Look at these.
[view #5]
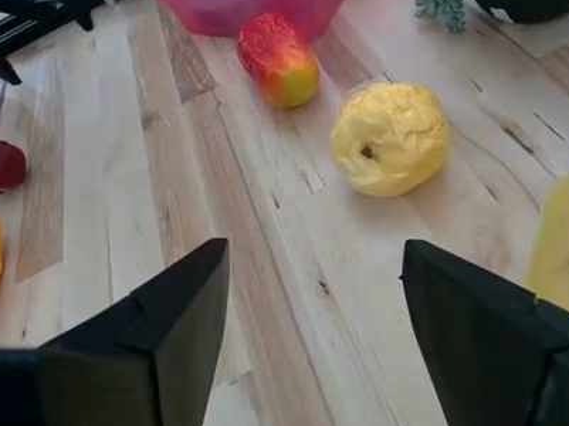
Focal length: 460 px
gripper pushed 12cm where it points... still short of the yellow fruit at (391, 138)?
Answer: yes
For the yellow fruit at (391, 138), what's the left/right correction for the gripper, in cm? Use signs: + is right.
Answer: 5.6
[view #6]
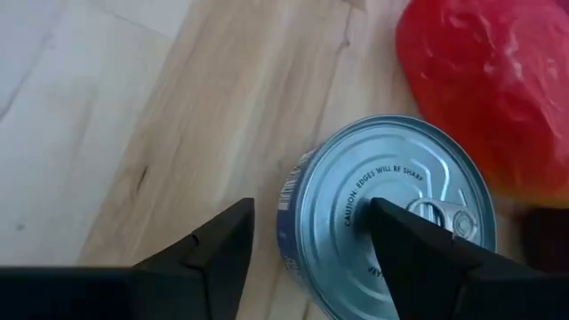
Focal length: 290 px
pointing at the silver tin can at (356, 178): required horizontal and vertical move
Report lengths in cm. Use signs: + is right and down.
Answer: (1.6, -1.2)
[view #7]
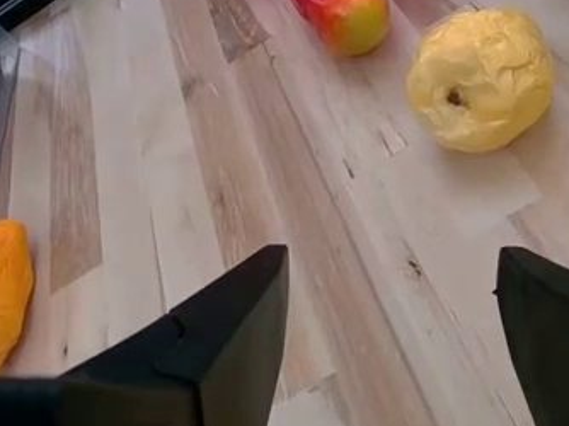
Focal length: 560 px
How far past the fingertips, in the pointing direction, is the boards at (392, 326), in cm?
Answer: 13.2
